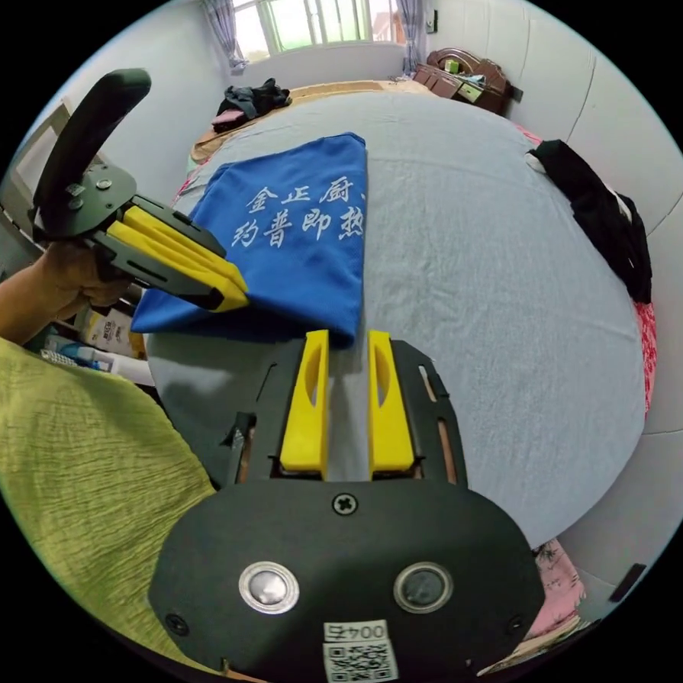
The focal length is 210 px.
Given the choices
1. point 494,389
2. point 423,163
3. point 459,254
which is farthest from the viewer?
point 423,163

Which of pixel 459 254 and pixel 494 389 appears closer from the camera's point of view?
pixel 494 389

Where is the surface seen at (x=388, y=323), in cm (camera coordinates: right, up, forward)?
(6.0, 2.2, 26.5)

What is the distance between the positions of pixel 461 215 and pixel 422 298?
0.650 ft

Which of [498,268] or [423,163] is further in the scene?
[423,163]

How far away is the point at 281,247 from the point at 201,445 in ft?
1.038

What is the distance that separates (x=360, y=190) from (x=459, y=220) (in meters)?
0.182

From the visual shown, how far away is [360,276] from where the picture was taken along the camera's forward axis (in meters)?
0.278

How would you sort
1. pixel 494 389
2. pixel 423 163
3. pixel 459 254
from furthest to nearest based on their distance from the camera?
1. pixel 423 163
2. pixel 459 254
3. pixel 494 389

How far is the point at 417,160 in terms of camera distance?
361 mm

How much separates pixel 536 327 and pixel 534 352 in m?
0.041

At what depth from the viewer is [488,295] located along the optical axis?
25.8 cm

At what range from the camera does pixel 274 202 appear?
1.118 ft

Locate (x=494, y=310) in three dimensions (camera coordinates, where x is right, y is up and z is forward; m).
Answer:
(0.214, 0.045, 0.252)

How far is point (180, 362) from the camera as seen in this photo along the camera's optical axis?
28.6cm

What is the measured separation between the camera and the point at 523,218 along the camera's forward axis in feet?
0.945

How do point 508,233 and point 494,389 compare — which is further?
point 508,233

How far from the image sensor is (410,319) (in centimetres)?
26.4

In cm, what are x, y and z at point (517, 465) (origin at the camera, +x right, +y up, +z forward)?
(22.5, -16.0, 18.8)

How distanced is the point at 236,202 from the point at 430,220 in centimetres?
38.0

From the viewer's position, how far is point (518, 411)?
209mm

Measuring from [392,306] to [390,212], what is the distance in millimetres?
181

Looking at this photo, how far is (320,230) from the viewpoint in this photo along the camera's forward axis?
30.4cm
